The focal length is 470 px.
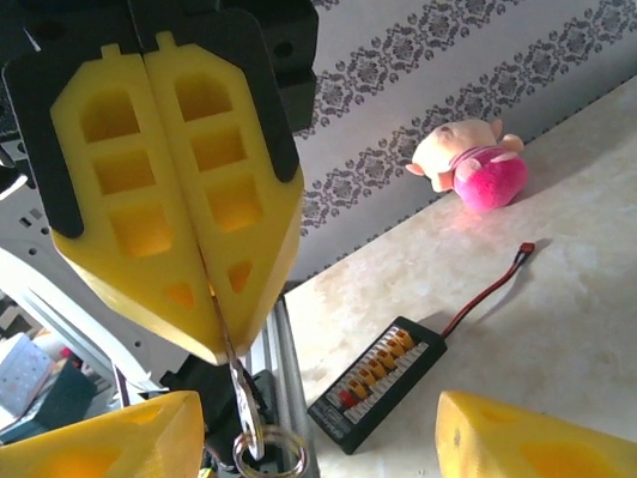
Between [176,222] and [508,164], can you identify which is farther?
[508,164]

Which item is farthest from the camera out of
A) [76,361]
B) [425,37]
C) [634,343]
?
[76,361]

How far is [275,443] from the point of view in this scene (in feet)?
1.530

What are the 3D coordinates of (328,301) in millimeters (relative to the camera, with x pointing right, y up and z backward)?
(14, -85, -649)

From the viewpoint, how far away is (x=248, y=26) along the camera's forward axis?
4.01 inches

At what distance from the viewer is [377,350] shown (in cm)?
48.9

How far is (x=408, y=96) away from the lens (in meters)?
0.702

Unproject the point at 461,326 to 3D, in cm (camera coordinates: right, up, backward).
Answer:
(14.6, -8.9, -48.1)

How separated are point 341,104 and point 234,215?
0.623 metres

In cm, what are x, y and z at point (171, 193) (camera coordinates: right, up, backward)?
(-2.9, 0.9, -9.4)

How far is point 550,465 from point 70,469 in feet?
0.242

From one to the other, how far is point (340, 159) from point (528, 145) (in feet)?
0.905

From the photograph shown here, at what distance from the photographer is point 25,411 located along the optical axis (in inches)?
27.36

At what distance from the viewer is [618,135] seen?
0.589 m

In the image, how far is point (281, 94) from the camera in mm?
150

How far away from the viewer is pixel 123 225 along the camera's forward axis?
3.68 inches

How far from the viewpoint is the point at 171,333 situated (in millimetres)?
98

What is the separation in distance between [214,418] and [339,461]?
0.121 m

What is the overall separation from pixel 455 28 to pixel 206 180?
68.4 cm

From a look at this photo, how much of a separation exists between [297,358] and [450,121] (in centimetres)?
42.8

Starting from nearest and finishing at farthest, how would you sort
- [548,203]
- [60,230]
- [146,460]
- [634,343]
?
[146,460]
[60,230]
[634,343]
[548,203]

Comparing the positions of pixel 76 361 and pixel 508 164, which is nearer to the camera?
pixel 508 164
